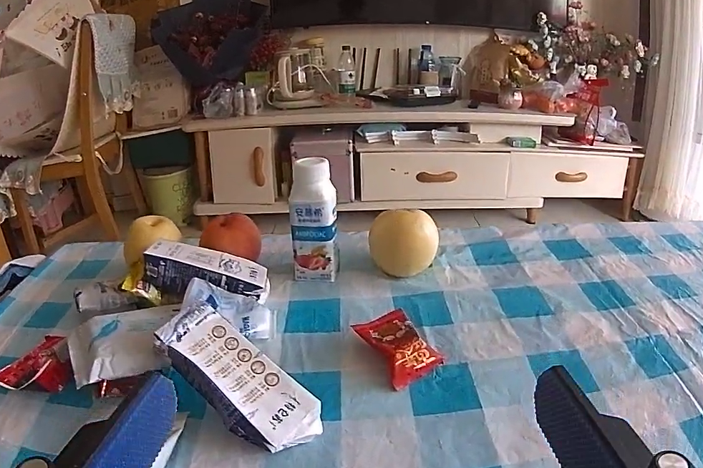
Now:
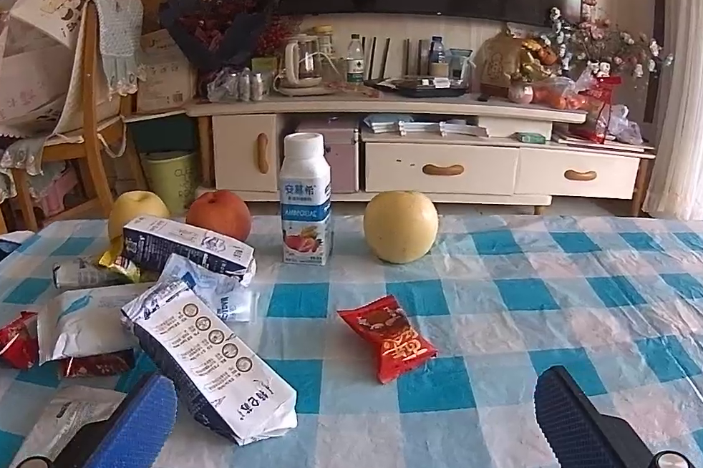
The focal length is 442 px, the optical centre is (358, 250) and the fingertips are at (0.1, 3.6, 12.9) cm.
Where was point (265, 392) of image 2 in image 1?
[293, 403]
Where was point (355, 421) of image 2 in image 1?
[374, 425]
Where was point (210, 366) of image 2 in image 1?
[241, 382]
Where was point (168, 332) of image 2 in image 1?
[200, 353]
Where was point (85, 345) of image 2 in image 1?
[119, 368]
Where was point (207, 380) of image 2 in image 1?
[239, 395]
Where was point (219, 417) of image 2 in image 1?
[253, 428]
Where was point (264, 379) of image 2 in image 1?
[291, 392]
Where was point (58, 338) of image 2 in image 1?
[93, 363]
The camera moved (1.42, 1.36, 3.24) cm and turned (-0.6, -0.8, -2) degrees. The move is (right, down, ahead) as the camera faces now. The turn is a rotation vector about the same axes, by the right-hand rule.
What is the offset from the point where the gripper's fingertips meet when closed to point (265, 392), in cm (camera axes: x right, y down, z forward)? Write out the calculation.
Same point in image 1: (293, 403)
Lens distortion: small
Corrected for the turn = (293, 403) rotated by (0.6, 0.8, 2) degrees = (294, 395)
Parallax in x = 294 - 265 = 29 px
Pixels from centre = 294 - 358 = -64 px
Depth = (focal length · move right - pixels from centre · move ahead) / parallax = (442 · 1.42 - (-64) · 3.24) / 29 = (627.64 - (-207.36)) / 29 = 835 / 29 = 28.8 cm
Right of the camera ≈ -6.4 cm
Down from the camera ≈ 9.8 cm
Offset = (right, down, depth) - fingertips = (-6.4, 9.8, 28.8) - (0.1, 3.6, 12.9) = (-6.5, 6.2, 15.9) cm
Is that point where the fingertips would close? no
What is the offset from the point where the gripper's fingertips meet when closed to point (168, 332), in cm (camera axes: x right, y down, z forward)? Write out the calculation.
Same point in image 1: (200, 353)
Lens distortion: too large to triangulate
Depth ≈ 28.2 cm
Right of the camera ≈ -13.2 cm
Down from the camera ≈ 5.7 cm
Offset = (right, down, depth) - fingertips = (-13.2, 5.7, 28.2) - (0.1, 3.6, 12.9) = (-13.3, 2.1, 15.3) cm
Is that point where the fingertips would close? no
